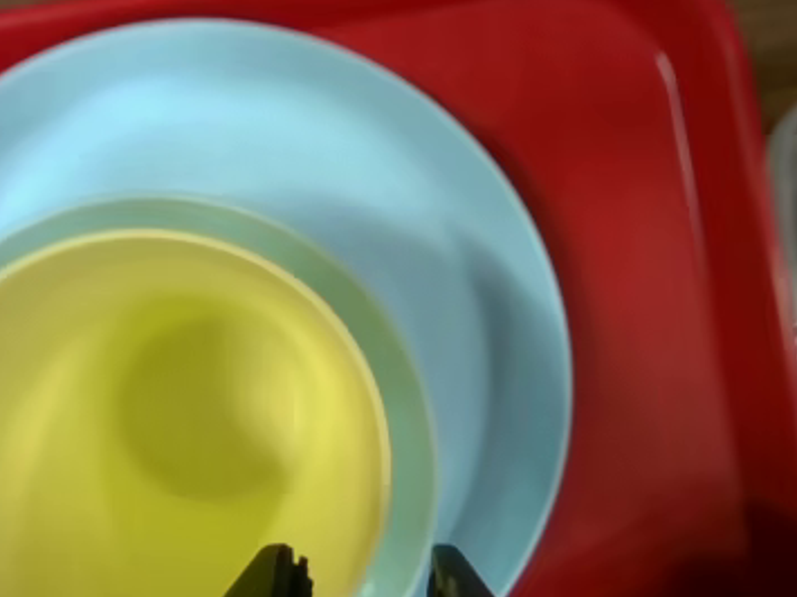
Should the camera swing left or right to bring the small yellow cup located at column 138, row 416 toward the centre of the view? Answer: left
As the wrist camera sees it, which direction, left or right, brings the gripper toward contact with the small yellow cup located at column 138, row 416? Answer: left
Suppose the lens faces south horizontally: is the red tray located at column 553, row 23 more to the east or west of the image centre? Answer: west
